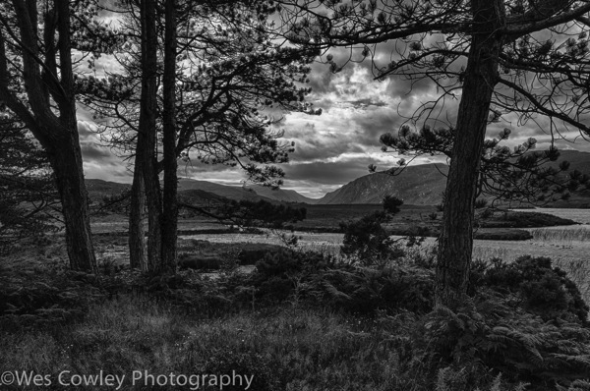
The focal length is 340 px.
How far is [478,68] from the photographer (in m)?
4.68

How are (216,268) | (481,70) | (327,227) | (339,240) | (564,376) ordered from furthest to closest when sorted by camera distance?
(327,227) > (339,240) > (216,268) > (481,70) > (564,376)

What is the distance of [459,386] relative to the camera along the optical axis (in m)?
3.54

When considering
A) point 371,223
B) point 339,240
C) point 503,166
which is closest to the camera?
point 503,166

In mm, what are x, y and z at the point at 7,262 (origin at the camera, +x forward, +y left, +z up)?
(8414, 7024, -1645)

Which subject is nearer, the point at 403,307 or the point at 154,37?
the point at 403,307

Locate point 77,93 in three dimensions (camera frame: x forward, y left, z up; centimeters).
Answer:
(867, 548, 256)

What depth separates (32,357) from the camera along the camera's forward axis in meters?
3.98

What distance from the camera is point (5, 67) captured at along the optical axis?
6.66m

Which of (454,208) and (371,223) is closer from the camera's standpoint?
(454,208)

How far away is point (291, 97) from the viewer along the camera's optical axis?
934 cm

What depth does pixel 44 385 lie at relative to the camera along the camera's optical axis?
10.9 feet

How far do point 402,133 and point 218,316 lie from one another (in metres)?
4.51

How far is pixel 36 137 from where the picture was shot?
7.00 metres

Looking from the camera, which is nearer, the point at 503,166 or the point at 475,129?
the point at 475,129

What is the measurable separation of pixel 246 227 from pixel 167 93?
3825mm

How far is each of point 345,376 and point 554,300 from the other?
18.6ft

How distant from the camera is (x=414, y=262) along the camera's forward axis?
11398 millimetres

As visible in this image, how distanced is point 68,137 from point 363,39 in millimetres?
6244

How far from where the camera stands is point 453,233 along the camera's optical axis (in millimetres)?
4930

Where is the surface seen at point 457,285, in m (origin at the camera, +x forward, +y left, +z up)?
(5.00, -2.36, -1.31)

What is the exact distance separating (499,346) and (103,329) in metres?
5.09

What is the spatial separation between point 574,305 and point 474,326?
5.12m
